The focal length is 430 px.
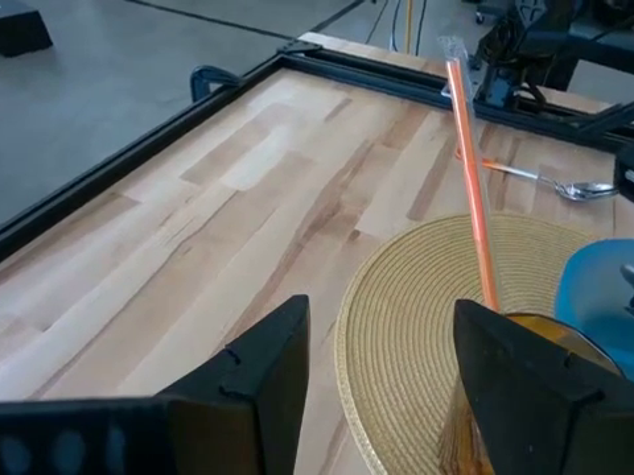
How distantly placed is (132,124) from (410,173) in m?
2.063

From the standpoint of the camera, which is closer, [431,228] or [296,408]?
[296,408]

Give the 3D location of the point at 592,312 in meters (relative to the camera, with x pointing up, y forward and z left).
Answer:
(-0.067, 0.365, -0.248)

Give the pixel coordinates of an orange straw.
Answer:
(473, 198)

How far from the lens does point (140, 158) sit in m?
0.530

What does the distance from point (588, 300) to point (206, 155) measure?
0.451m

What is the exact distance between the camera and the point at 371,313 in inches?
14.86

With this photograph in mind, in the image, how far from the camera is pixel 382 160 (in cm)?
55.9

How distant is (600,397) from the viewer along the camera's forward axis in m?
0.057

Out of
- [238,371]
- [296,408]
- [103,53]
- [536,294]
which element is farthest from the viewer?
[103,53]

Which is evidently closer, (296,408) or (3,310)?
(296,408)

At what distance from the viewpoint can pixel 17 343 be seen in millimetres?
349

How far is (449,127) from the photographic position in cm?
62.8

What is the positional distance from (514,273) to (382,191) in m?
0.177

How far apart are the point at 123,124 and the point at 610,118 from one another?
221.4 centimetres

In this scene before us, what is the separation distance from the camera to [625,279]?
0.341m

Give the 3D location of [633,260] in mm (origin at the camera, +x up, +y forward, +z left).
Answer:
(-20, 343, -270)

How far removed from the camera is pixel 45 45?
2838 millimetres
